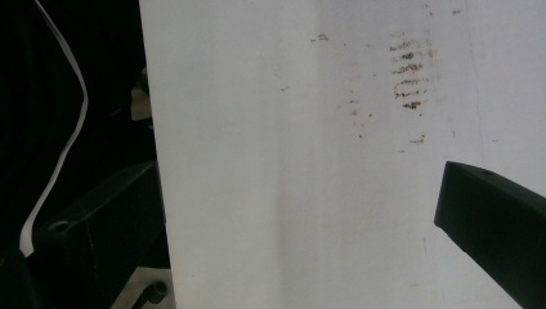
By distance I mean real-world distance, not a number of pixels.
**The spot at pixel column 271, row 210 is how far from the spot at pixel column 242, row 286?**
8cm

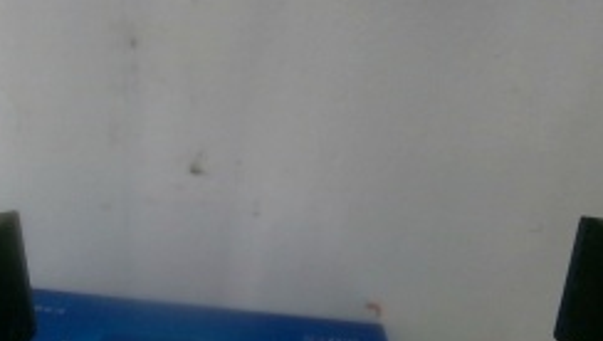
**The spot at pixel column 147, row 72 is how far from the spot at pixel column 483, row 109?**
18cm

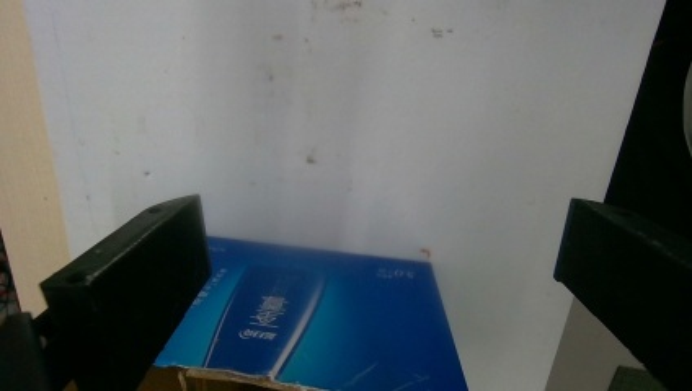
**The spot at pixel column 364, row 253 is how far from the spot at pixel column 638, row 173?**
32cm

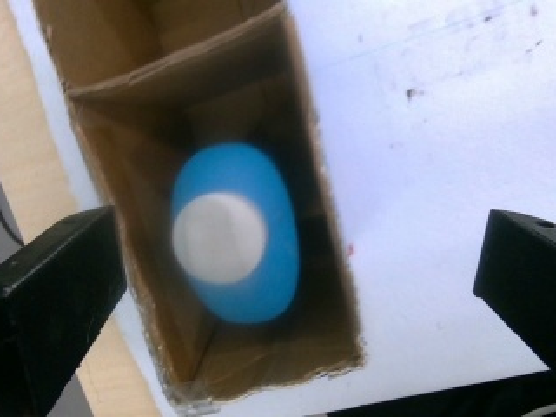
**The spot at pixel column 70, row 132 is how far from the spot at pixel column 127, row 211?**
21cm

